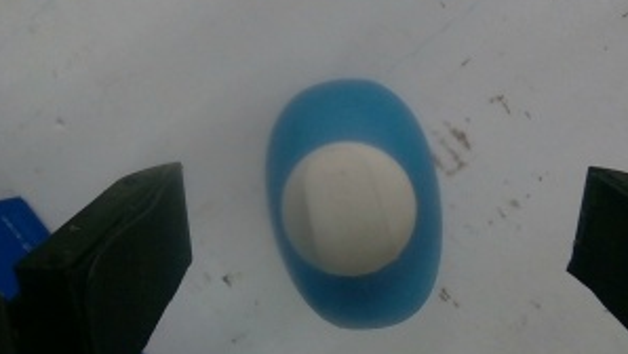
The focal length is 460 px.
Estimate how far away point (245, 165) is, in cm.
30.0
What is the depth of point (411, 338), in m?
0.299
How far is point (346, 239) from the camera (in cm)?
10.9
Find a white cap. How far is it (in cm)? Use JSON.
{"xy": [346, 209], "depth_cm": 10.9}
